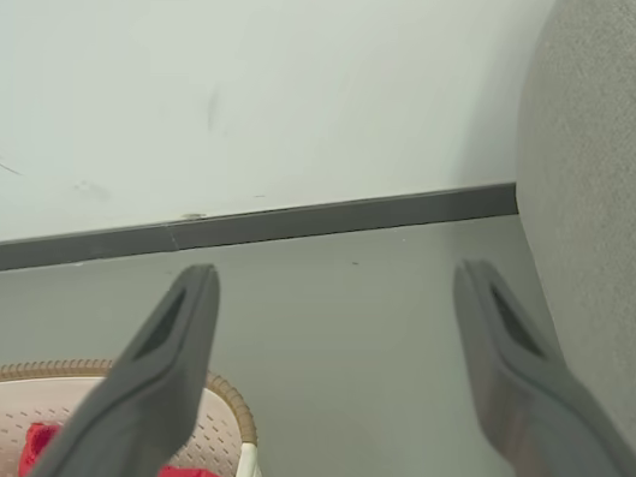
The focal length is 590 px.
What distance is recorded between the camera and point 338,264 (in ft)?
2.161

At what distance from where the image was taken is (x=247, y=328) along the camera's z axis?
622 mm

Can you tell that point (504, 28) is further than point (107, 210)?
No

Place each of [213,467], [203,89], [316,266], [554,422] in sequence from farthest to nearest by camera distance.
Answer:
1. [316,266]
2. [203,89]
3. [213,467]
4. [554,422]

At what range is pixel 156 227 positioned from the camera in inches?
27.49

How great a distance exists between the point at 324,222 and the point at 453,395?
0.801 feet

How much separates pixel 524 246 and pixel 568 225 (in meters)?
0.274

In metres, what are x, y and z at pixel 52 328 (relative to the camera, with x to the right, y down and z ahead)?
(-0.301, 0.101, 0.670)

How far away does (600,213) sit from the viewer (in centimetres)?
31.2

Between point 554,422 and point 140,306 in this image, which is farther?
point 140,306

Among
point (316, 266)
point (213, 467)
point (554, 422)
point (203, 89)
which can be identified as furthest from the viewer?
point (316, 266)

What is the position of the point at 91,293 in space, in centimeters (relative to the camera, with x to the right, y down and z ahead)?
(-26.5, 6.4, 69.9)

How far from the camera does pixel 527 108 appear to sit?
1.495 ft

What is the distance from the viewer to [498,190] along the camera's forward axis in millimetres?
633

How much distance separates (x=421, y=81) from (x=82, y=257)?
459 millimetres

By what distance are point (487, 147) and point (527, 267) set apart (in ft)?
0.417

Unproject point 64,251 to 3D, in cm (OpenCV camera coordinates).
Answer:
(-31.1, 1.5, 73.1)

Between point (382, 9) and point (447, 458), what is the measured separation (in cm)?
37.3

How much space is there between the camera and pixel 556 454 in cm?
7.1

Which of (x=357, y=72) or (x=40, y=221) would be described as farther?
(x=40, y=221)

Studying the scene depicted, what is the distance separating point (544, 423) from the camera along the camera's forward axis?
0.075m

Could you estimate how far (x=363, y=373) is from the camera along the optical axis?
562mm

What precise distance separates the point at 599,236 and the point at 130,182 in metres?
0.488
